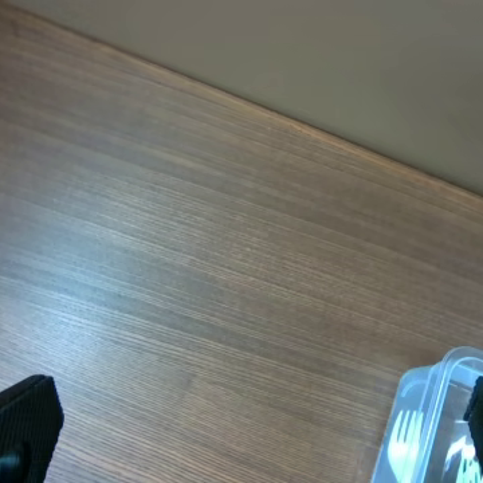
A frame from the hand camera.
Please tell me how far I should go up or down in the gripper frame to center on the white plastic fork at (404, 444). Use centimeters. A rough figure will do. down 26
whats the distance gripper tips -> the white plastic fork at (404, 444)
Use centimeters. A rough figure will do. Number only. 35
